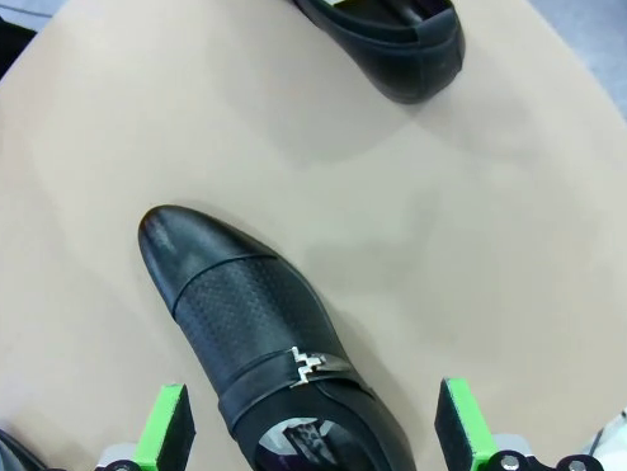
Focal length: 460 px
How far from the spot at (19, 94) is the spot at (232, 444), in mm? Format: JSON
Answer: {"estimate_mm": 378}
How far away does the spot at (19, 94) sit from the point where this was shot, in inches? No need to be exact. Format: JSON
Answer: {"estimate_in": 14}
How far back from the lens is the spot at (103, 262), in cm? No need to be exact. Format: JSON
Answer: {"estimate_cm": 36}
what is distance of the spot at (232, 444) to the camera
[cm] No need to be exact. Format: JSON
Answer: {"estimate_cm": 34}
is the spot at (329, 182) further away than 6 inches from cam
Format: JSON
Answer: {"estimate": true}
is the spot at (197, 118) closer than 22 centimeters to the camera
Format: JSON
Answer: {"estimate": false}
